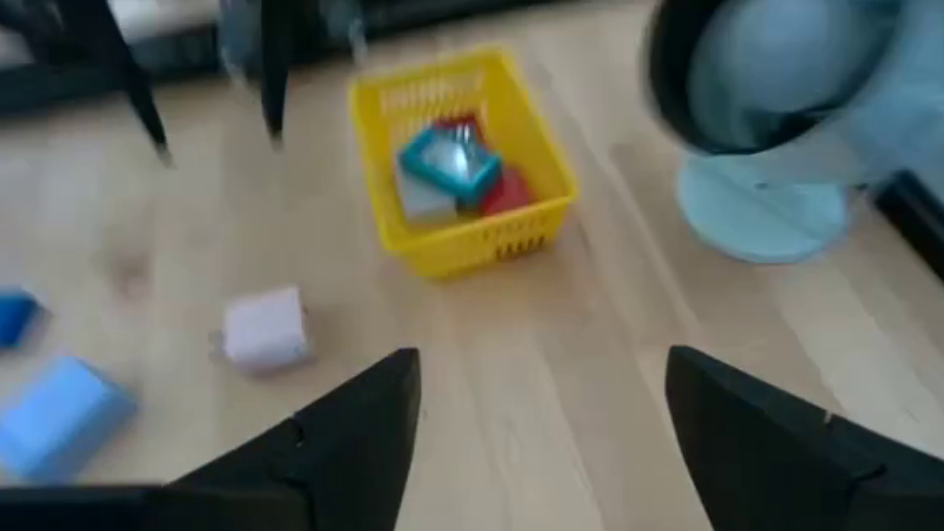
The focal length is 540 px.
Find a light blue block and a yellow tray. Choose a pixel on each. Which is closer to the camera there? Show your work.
Light blue block: at (44, 435), depth ≈ 28.1 cm
Yellow tray: at (465, 84), depth ≈ 39.5 cm
Depths: 28.1 < 39.5
Answer: light blue block
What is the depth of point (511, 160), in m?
0.389
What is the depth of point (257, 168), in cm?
41.5
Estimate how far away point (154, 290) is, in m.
0.360
